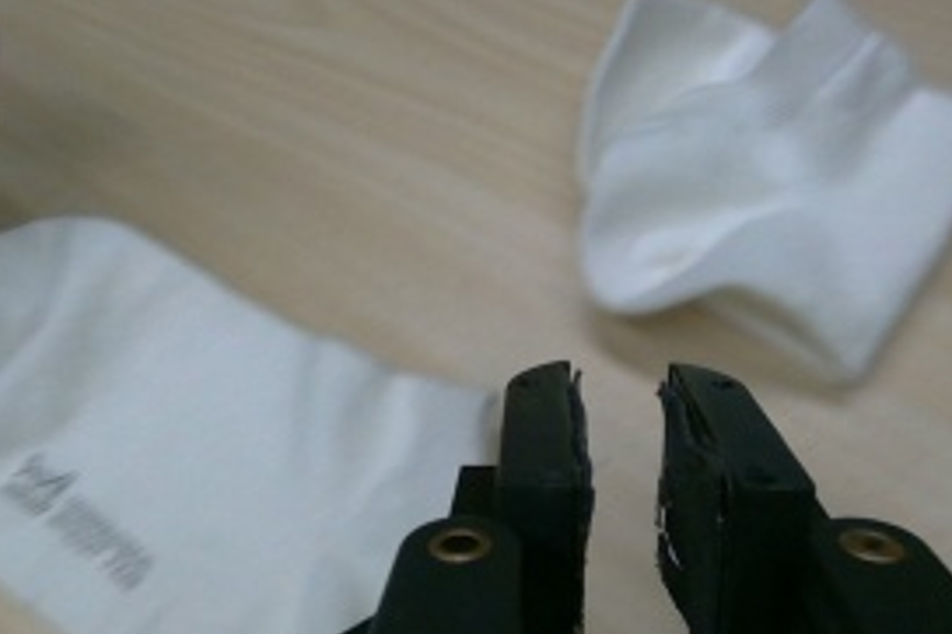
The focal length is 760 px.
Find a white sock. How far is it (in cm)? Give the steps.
Pixel: (169, 460)
Endpoints: (74, 632), (229, 291)
Span in pixels = sqrt((229 - 74)**2 + (632 - 291)**2) = 375 px
True span ~ 8.1 cm
Depth = focal length * true span / span in pixels = 760 * 8.1 / 375 = 16.4 cm
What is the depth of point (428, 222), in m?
0.20
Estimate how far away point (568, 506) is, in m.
0.08
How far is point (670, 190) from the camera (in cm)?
17.0
